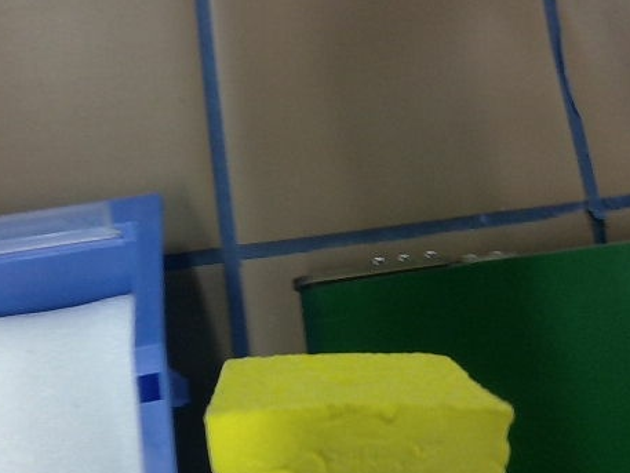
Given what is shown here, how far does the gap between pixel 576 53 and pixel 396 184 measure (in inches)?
6.11

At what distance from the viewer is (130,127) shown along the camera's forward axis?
37.5cm

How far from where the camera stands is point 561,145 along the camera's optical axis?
0.412 meters

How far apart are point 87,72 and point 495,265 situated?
0.258 metres

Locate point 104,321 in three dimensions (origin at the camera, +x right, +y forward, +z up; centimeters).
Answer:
(-11.2, 33.3, -4.5)

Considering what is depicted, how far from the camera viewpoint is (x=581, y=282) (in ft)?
1.077

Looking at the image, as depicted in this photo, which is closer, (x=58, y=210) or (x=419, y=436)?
(x=419, y=436)

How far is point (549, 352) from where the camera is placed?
318 millimetres

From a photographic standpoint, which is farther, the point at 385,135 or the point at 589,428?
the point at 385,135

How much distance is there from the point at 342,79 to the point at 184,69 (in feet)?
0.318

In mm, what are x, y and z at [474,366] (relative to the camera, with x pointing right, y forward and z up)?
(78, 311, -63)

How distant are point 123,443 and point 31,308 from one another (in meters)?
0.090

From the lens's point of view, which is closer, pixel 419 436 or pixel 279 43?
pixel 419 436

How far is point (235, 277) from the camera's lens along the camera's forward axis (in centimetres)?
36.6

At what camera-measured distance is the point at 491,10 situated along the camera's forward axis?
1.394 feet

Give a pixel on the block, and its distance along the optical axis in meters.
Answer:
[356,470], 0.142 meters

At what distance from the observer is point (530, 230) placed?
39.7 centimetres

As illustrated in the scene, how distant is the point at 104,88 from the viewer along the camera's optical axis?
0.378 metres
